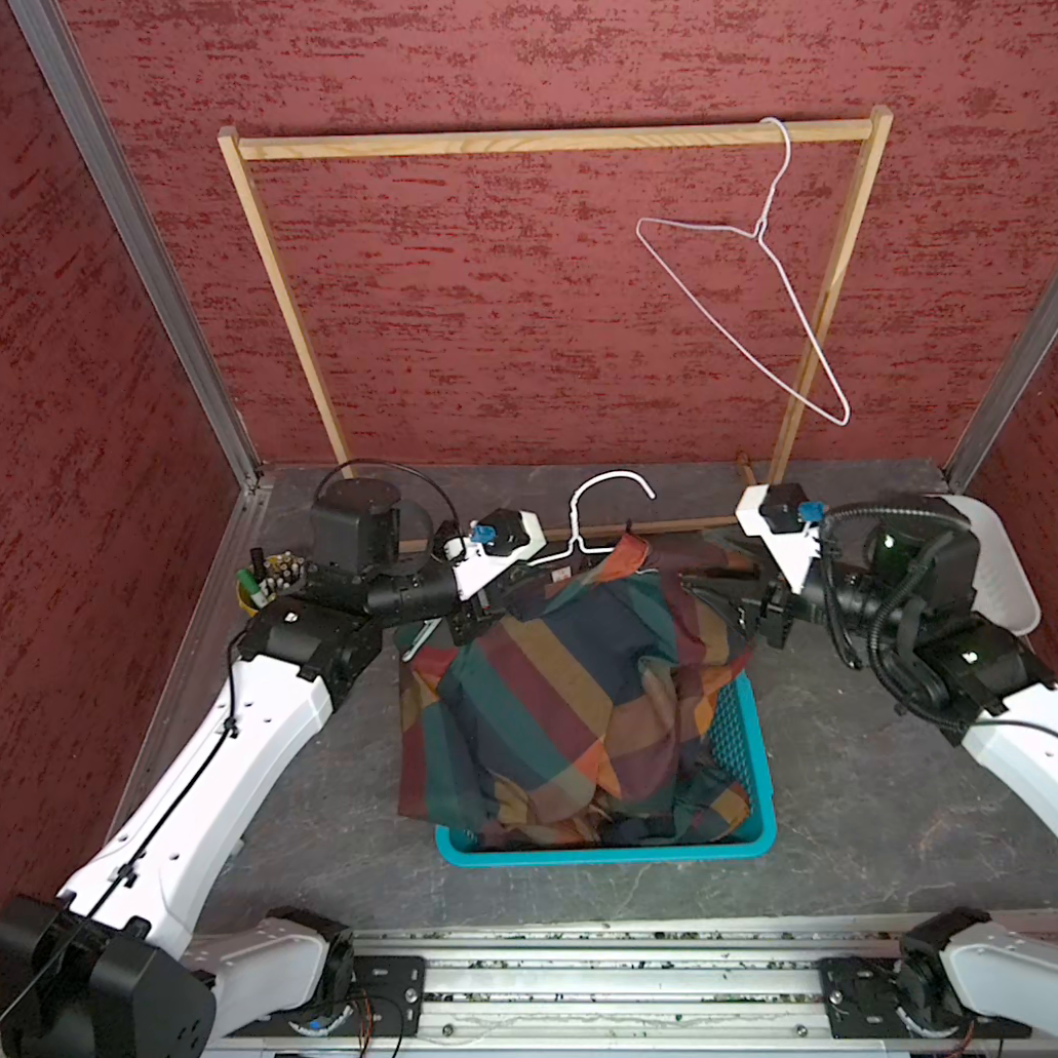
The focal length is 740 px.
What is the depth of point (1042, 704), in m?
0.505
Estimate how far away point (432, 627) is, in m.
0.714
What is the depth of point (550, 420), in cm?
117.7
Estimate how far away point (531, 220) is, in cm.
92.4
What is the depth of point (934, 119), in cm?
83.9
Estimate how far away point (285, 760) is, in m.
0.507
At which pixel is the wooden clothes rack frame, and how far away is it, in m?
(872, 123), 0.691 m
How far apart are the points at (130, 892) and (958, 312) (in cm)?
112.5
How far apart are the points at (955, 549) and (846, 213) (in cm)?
41.7
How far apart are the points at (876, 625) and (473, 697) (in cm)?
37.4
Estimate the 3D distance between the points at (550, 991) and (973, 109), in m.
1.062
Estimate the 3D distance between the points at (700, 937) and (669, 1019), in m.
0.099
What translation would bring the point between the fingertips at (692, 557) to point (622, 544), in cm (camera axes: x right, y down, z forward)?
-6.4, -1.2, 1.2
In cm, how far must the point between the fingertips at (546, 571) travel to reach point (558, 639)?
7.5
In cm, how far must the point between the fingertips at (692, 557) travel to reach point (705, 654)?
10.1
